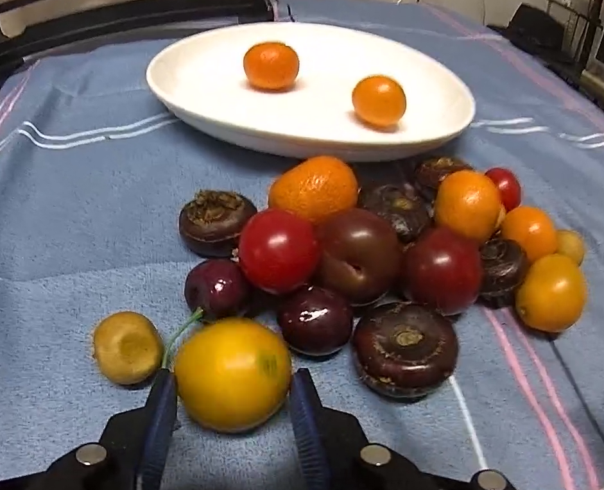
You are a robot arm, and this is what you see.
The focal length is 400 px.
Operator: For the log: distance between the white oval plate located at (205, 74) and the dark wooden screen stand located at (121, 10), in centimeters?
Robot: 19.7 centimeters.
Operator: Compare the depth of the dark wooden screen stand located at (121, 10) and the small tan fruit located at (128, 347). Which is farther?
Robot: The dark wooden screen stand.
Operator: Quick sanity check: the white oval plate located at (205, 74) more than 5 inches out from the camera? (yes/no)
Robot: Yes.
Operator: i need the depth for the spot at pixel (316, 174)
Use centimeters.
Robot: 18.0 centimeters.
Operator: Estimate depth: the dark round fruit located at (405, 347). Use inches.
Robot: 5.5 inches.
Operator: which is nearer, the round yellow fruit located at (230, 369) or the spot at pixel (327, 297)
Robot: The round yellow fruit located at (230, 369).
